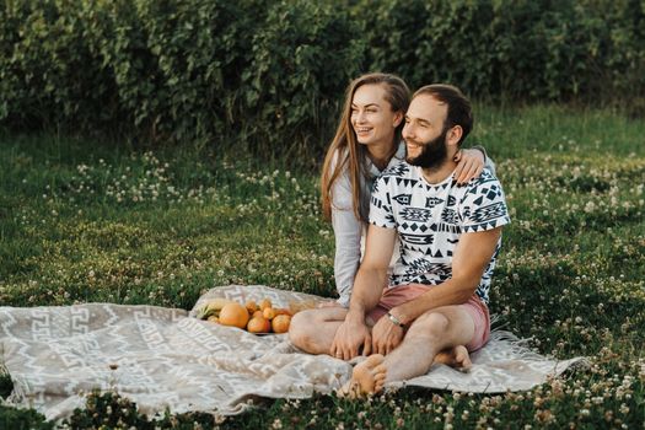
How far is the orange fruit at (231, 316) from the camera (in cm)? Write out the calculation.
Edge pixels: (218, 315), (249, 315)
Actual span ≈ 19.4 cm
Apparent span = 249 − 218 = 31 px
Focal length ≈ 1100 px
Depth = focal length × actual span / apparent span = 1100 × 19.4 / 31 = 688.4 cm
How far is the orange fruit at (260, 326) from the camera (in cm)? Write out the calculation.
Edge pixels: (247, 325), (271, 325)
Actual span ≈ 15.0 cm
Apparent span = 271 − 247 = 24 px
Depth = focal length × actual span / apparent span = 1100 × 15.0 / 24 = 687.5 cm
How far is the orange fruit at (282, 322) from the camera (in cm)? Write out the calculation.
Edge pixels: (271, 323), (290, 323)
Actual span ≈ 11.5 cm
Apparent span = 290 − 271 = 19 px
Depth = focal length × actual span / apparent span = 1100 × 11.5 / 19 = 665.8 cm
